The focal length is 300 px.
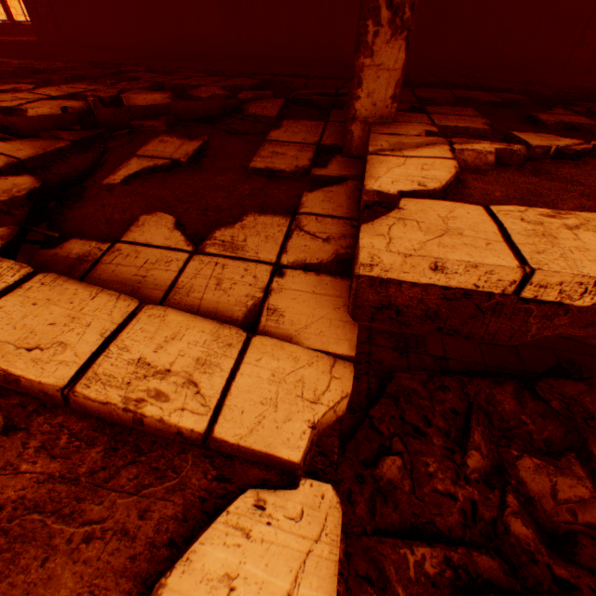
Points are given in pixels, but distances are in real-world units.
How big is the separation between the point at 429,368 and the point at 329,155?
317 cm

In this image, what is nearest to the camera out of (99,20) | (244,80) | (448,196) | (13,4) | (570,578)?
(448,196)

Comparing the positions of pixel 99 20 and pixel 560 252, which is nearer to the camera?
pixel 560 252

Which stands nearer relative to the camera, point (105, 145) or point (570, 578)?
point (570, 578)

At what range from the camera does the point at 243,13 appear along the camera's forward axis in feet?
26.7

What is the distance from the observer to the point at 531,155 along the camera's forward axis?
2.11 meters

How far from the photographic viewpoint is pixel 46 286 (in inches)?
56.6

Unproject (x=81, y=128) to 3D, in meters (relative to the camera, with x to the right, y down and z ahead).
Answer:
(-2.14, -1.67, 2.95)

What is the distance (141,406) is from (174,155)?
8.15 ft

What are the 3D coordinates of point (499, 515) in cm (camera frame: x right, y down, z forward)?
(170, 184, 252)

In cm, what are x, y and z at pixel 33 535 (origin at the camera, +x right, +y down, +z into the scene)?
(-79, 71, 89)

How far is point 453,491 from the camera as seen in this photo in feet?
8.87

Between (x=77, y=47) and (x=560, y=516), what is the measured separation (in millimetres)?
13996

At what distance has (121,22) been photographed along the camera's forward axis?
8805mm

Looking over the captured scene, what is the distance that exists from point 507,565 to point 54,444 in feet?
10.1

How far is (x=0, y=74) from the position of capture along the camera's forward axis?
404cm

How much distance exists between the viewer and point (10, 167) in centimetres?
232

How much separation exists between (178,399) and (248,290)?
75 centimetres

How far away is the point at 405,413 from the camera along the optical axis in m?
3.33

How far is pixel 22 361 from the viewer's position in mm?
1152

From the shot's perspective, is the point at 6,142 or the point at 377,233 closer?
the point at 377,233

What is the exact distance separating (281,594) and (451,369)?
4081 mm

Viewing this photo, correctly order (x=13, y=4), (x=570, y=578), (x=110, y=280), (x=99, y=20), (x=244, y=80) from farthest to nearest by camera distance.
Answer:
(x=13, y=4), (x=99, y=20), (x=244, y=80), (x=570, y=578), (x=110, y=280)
